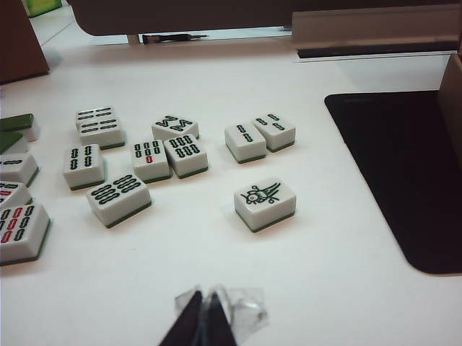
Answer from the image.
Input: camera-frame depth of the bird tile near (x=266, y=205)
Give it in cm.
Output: The depth is 26.0 cm.
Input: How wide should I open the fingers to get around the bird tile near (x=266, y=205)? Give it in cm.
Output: Looks like 4.8 cm.
